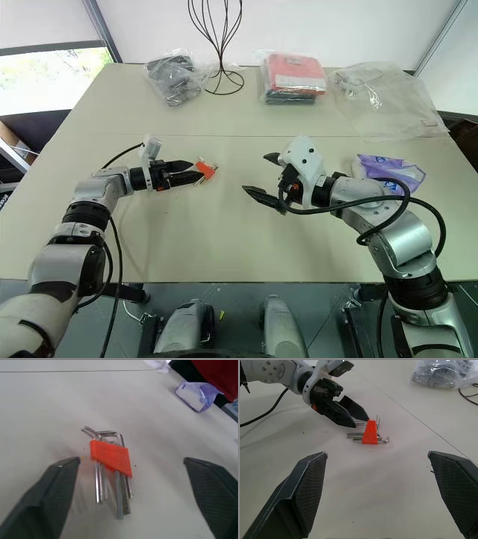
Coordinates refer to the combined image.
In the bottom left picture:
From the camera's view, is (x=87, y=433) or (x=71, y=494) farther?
(x=87, y=433)

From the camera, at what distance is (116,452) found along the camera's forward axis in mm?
124

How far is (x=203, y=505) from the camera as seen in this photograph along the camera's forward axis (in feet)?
0.250

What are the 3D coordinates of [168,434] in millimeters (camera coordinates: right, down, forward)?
(69, -22, 205)

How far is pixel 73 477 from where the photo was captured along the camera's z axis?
90mm

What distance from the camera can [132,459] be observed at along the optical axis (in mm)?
144

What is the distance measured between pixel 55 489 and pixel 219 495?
74mm

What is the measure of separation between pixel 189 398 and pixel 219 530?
34.4 centimetres

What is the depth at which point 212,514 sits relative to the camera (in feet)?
0.228

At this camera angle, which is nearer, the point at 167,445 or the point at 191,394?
the point at 167,445

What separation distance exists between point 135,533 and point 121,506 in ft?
0.063

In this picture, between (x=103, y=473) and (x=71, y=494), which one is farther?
(x=103, y=473)

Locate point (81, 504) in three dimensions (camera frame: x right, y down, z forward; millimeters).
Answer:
(-24, 35, 93)

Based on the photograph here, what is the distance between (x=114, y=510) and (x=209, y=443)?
234 mm

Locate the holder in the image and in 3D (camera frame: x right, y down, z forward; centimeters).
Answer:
(110, 456), at (-0.7, 0.5, 11.7)

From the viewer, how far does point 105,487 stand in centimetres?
11.0

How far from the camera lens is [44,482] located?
0.210 feet

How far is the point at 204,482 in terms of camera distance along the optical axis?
0.077m
